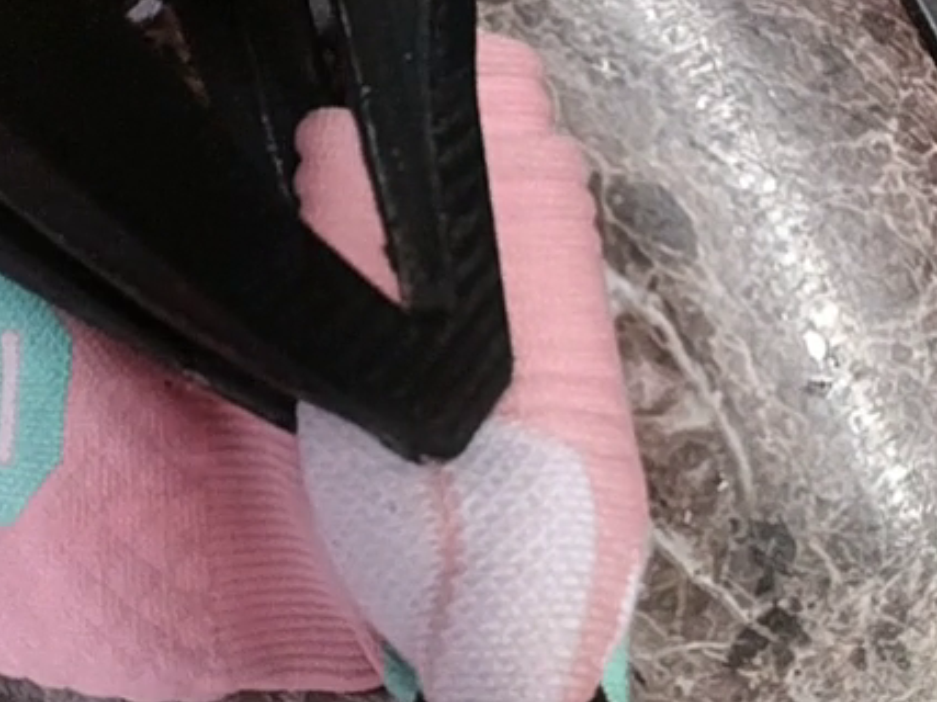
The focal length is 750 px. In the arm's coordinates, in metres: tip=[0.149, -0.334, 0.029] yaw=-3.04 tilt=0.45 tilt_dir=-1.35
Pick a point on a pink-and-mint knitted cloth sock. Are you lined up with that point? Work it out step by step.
Pink-and-mint knitted cloth sock: pixel (69, 521)
Spot straight below the gripper: (517, 606)
Gap right in the image ≈ -0.069 m
Gap up in the image ≈ 0.016 m
Image right, in the arm's axes = (cos(yaw), sin(yaw)) = (cos(-3.04), sin(-3.04)) = (-0.995, -0.101)
Image up, in the arm's axes = (-sin(yaw), cos(yaw)) = (0.101, -0.995)
Move = gap right · image right + gap up · image up = -0.069 · (-0.995, -0.101) + 0.016 · (0.101, -0.995) = (0.070, -0.009) m
Target = tip + move = (0.149, -0.334) + (0.070, -0.009) = (0.219, -0.343) m
Length of the move = √(0.070² + (-0.009)²) = 0.071 m
Lined up (within 0.02 m)? 0.071 ≥ 0.02, so no
